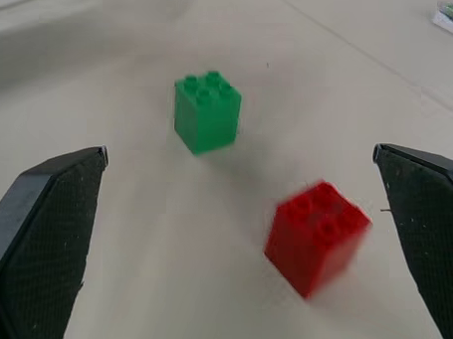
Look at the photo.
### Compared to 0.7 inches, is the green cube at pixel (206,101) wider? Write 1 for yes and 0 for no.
1

